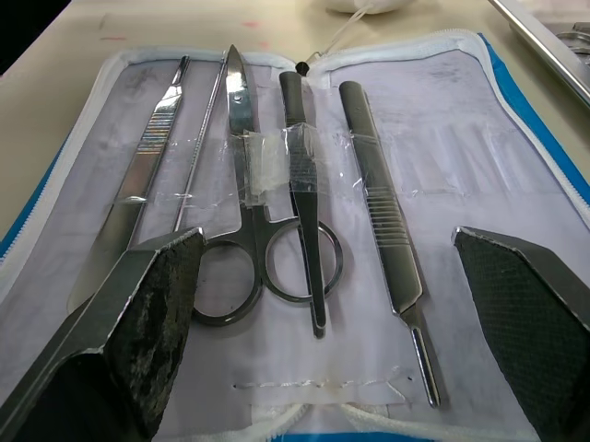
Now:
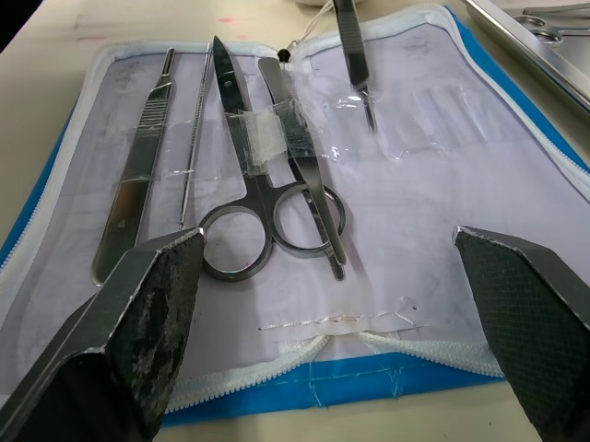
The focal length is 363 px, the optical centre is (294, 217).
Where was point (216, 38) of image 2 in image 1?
[232, 47]
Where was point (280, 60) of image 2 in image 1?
[298, 73]
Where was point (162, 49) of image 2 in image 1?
[177, 55]
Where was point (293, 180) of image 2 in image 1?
[292, 215]
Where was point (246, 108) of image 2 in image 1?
[253, 127]
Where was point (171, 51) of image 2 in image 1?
[186, 58]
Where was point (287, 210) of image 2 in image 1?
[283, 246]
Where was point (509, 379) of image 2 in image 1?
on the gripper
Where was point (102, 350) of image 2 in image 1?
on the gripper
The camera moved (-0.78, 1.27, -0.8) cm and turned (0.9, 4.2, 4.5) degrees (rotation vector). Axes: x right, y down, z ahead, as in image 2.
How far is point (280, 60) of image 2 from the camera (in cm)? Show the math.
In image 1: (298, 73)
Lens distortion: small
Corrected for the turn = (298, 73) rotated by (-0.9, -4.2, -4.5) degrees = (260, 80)
Shift in x = 260 - 280 = -20 px
Pixels from centre = 260 - 294 = -34 px
Depth = (focal length * move right - pixels from centre * move ahead) / shift = (363 * (-0.78) - (-34) * (-0.8)) / (-20) = (-283.14 - 27.2) / (-20) = -310.34 / (-20) = 15.5 cm
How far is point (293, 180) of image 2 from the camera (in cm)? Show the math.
In image 1: (292, 215)
Lens distortion: small
Corrected for the turn = (292, 215) rotated by (-0.9, -4.2, -4.5) degrees = (265, 222)
Shift in y = 222 - 180 = 42 px
Pixels from centre = 222 - 217 = 5 px
Depth = (focal length * move down - pixels from centre * move ahead) / shift = (363 * 1.27 - 5 * (-0.8)) / 42 = (461.01 - (-4)) / 42 = 465.01 / 42 = 11.1 cm
